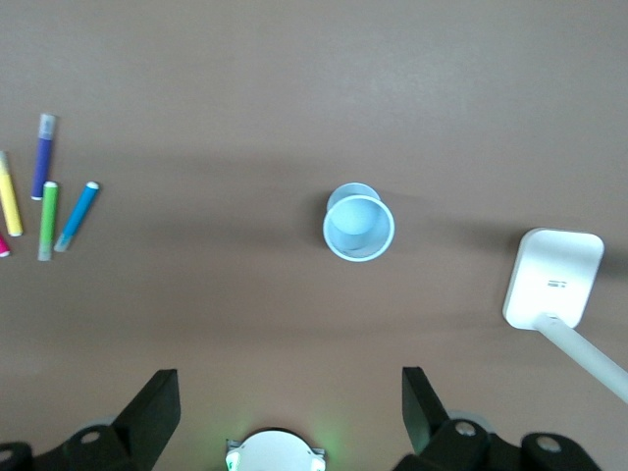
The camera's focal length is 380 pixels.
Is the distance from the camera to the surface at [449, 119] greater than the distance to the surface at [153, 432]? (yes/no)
Yes

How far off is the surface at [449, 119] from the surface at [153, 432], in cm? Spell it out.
Fifty-three centimetres

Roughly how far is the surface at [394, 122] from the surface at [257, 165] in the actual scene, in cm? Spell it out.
Twenty-one centimetres

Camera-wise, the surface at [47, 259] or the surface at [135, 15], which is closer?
The surface at [135, 15]

